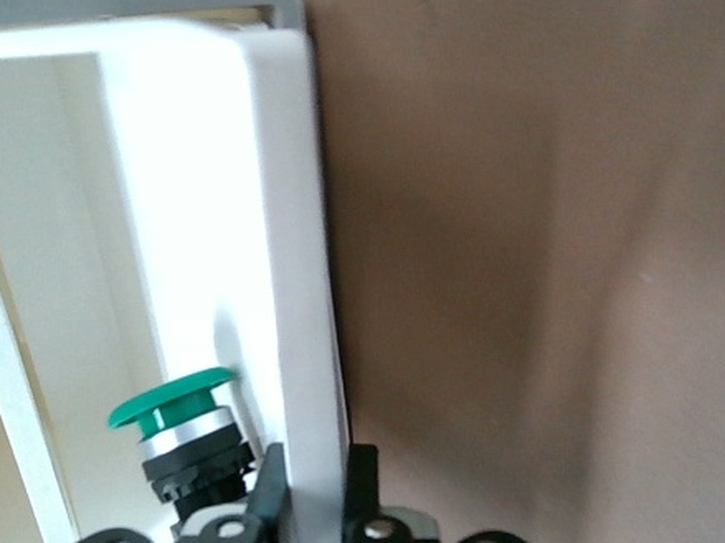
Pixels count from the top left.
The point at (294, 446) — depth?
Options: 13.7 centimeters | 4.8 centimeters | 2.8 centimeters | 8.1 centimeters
13.7 centimeters
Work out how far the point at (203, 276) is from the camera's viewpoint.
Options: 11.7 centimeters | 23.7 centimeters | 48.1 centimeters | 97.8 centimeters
23.7 centimeters
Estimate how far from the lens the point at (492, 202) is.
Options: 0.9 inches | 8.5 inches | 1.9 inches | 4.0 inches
8.5 inches
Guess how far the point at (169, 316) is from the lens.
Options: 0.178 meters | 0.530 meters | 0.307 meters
0.307 meters
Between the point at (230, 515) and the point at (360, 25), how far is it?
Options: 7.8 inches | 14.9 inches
7.8 inches
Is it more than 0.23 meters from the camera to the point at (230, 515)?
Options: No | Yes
No
